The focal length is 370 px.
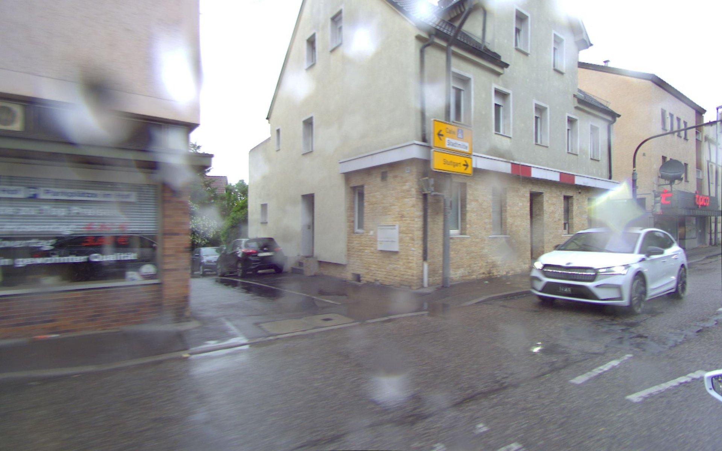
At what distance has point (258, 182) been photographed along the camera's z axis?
17773 mm

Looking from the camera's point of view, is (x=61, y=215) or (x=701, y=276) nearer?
(x=61, y=215)

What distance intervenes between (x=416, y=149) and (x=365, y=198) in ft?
8.09

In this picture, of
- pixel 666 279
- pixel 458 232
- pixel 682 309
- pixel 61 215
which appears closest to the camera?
pixel 61 215

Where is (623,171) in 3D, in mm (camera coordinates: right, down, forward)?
(15221, -3170, 21708)

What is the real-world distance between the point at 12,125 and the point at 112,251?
6.57 feet

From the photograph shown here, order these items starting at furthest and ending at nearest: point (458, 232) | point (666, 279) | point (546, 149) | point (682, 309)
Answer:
point (546, 149)
point (458, 232)
point (666, 279)
point (682, 309)

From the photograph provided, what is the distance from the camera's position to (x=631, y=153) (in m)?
18.1

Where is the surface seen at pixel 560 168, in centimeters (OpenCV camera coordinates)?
(719, -211, 1354)

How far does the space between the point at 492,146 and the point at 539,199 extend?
3481mm

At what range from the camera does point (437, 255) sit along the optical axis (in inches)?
395

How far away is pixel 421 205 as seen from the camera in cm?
961

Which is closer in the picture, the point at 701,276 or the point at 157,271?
the point at 157,271

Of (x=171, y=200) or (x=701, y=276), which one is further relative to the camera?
(x=701, y=276)

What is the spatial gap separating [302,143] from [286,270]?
4759 millimetres

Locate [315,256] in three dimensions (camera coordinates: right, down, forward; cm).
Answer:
(-173, 97, 1326)

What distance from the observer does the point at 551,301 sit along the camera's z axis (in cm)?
768

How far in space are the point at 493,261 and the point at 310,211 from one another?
7.06 metres

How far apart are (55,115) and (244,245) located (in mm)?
8644

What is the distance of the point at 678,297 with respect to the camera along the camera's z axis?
8.07 meters

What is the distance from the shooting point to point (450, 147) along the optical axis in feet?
30.6

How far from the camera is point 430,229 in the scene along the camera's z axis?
9.83 m

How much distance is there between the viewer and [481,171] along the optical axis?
36.7 feet
